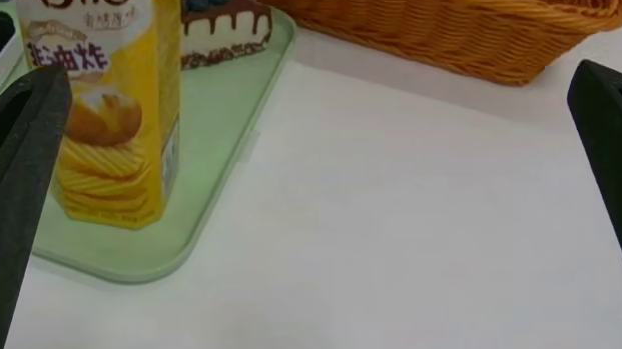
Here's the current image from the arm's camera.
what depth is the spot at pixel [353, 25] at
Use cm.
about 49.5 centimeters
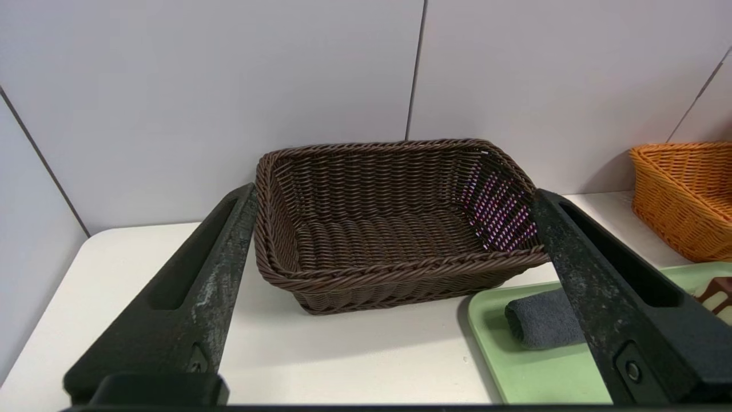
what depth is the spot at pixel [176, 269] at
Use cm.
about 8.2 centimeters
